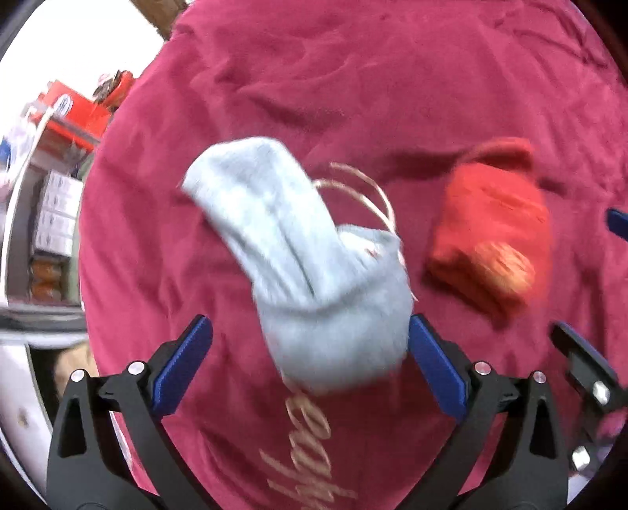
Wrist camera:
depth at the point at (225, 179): 10.3 centimetres.
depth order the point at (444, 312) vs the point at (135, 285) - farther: The point at (135, 285).
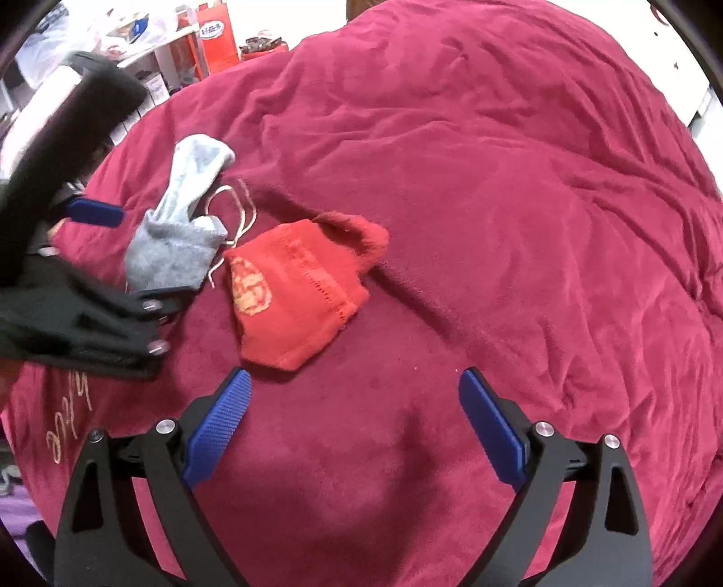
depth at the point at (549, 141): 24.7 centimetres.
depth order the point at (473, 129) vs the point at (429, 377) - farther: The point at (473, 129).
